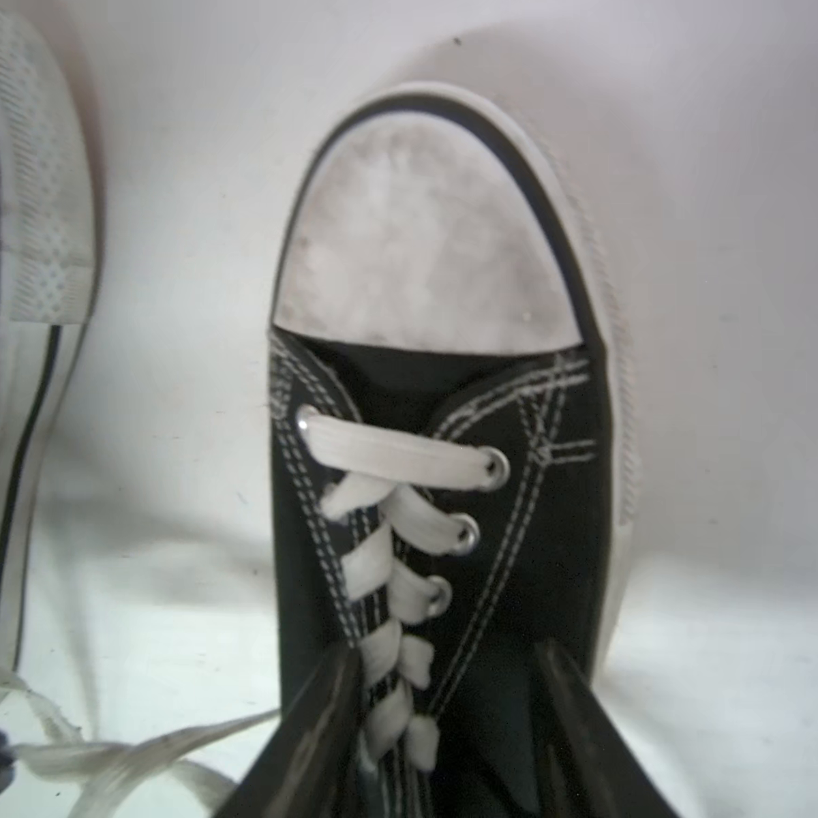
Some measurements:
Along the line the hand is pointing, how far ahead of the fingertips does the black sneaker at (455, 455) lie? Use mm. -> Approximately 15 mm
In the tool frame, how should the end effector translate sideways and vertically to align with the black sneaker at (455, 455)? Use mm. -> 3 mm right; 39 mm up
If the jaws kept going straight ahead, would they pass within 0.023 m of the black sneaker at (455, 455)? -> No
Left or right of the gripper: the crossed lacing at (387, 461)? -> Left
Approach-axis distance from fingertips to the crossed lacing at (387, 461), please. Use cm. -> Approximately 1.5 cm
